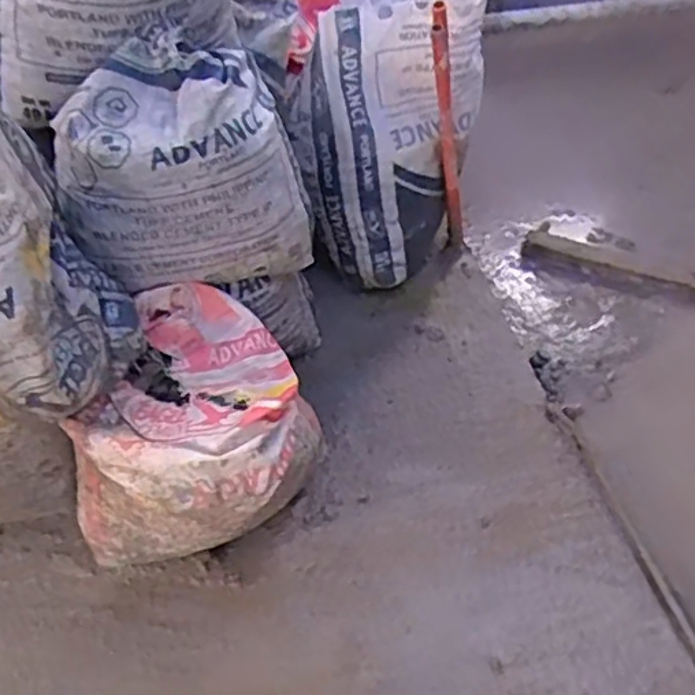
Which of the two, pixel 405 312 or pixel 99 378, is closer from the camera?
pixel 99 378

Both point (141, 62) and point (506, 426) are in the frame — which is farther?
point (506, 426)

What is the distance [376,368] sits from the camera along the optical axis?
1.305m

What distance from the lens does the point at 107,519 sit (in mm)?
990

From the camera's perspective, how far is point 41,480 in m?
1.034

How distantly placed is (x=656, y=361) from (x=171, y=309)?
2.819 feet

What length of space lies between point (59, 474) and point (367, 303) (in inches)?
23.66

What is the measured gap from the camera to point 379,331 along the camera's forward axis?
1356mm

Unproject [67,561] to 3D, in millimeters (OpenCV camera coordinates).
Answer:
(-396, 303, 1068)

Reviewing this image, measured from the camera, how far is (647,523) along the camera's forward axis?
3.802 feet

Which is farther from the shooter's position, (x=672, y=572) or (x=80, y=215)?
(x=672, y=572)

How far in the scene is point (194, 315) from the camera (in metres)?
1.055

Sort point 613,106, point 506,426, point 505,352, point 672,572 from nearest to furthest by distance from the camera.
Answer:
1. point 672,572
2. point 506,426
3. point 505,352
4. point 613,106

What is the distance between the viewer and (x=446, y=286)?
1424mm

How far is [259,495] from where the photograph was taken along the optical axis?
93.9 centimetres

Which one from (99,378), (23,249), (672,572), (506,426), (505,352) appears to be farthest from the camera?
(505,352)

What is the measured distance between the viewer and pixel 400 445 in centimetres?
119.7

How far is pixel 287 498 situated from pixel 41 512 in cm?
35.3

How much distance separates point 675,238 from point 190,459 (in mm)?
1145

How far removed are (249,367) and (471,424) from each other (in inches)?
15.59

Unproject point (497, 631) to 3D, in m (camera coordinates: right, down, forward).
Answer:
(0.199, 0.377, 1.017)

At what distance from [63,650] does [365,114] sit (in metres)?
0.887

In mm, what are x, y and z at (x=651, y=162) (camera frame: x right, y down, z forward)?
(675, -411, 1733)
